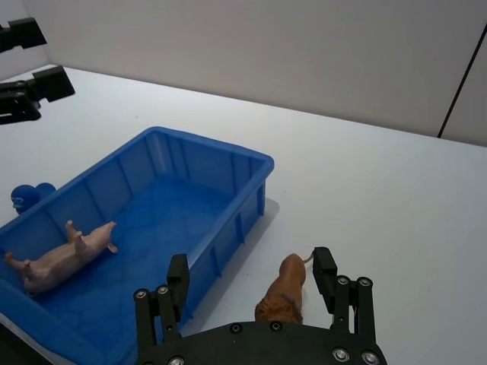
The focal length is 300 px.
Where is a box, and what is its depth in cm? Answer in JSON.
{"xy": [206, 145], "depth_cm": 35.4}
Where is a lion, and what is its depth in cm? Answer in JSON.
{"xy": [285, 292], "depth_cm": 22.7}
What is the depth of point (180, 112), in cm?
56.3
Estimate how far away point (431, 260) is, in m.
0.302
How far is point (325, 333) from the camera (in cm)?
10.7
